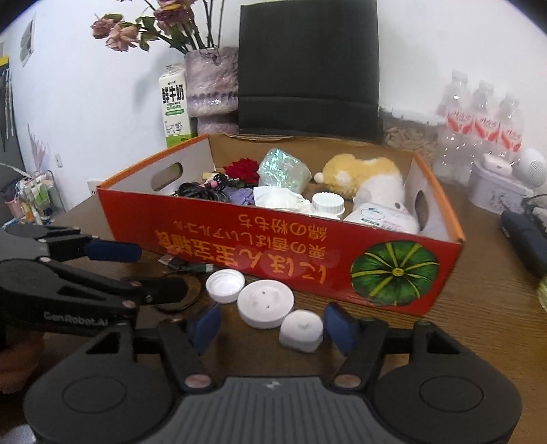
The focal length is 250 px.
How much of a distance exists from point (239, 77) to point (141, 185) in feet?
0.931

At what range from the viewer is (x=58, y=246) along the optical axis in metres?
0.147

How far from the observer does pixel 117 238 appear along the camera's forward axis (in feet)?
0.838

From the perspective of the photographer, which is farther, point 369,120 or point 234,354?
point 369,120

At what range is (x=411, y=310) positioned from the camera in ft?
0.545

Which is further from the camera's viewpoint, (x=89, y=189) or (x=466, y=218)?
(x=89, y=189)

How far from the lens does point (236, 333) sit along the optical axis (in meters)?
0.167

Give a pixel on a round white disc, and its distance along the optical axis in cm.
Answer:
[265,304], 17.6 cm

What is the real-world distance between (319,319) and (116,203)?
0.214 meters

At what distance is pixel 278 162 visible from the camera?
286 mm

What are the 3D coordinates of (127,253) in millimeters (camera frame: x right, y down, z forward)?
(-134, 6, 206)

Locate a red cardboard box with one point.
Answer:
(273,249)

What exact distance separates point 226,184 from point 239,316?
18.9 cm

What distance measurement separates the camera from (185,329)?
3.60 inches

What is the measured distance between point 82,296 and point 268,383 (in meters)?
0.102

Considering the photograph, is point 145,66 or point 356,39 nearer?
point 356,39

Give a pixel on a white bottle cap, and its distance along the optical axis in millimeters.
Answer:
(225, 285), 192 millimeters

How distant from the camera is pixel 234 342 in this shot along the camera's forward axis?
0.528 ft

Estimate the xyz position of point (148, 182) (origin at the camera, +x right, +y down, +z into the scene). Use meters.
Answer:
(-0.161, -0.081, 0.290)

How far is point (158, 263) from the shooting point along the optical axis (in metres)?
0.227
